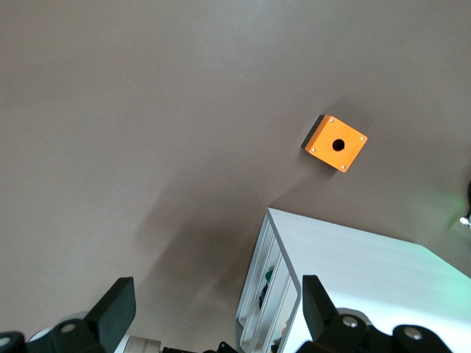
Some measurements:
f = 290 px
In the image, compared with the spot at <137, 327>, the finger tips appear higher.
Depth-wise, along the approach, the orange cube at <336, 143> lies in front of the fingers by 34.0 cm.
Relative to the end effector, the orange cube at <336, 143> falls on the right.
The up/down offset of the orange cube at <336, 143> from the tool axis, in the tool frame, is 8.0 cm up.
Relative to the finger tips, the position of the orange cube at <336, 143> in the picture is higher.
